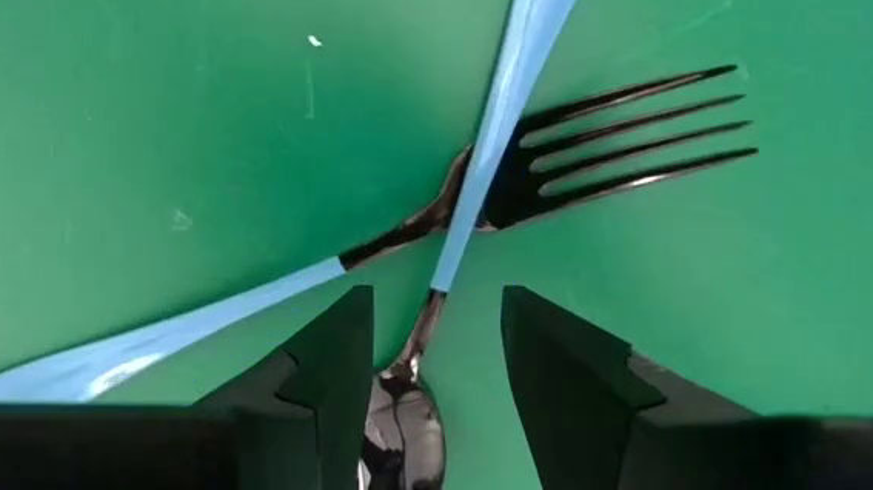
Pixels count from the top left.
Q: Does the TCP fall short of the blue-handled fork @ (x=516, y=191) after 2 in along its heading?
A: no
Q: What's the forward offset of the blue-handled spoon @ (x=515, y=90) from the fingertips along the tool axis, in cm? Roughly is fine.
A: 3
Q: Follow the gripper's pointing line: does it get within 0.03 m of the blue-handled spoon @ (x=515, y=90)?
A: no
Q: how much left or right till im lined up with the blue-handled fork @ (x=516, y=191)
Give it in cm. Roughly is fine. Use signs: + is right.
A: +2
